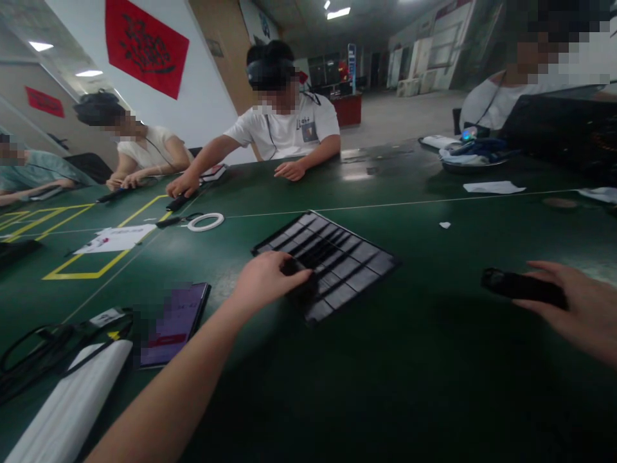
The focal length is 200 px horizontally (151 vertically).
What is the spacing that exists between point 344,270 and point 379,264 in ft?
0.165

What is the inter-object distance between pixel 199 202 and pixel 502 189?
3.067 ft

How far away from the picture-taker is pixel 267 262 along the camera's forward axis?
0.907 feet

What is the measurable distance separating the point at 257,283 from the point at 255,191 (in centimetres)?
60.6

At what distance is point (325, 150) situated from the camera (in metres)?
0.859

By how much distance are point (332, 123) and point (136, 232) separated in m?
1.019

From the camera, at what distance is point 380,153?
894mm

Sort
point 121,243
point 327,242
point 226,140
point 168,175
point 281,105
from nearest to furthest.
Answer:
point 327,242, point 121,243, point 281,105, point 226,140, point 168,175

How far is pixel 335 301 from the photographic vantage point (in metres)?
0.265

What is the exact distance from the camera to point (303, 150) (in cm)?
103.3

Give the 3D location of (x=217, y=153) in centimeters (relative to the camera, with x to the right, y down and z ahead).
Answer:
(-40.6, -46.1, 86.5)

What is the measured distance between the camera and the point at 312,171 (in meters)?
0.830

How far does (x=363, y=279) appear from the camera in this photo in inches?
10.65

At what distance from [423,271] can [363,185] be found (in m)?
0.416

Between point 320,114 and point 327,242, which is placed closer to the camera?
point 327,242

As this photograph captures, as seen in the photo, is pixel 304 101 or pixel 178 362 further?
pixel 304 101

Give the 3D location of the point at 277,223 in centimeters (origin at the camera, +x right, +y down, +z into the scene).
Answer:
(-8.9, -2.9, 57.1)

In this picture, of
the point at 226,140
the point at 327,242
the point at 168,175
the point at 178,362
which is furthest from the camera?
the point at 168,175

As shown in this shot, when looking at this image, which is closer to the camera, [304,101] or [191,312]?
[191,312]

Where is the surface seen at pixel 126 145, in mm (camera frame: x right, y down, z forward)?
(-1201, -757, 1257)

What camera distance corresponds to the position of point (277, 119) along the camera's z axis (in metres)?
1.001

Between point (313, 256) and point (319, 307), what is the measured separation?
101 mm

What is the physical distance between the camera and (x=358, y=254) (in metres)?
0.300
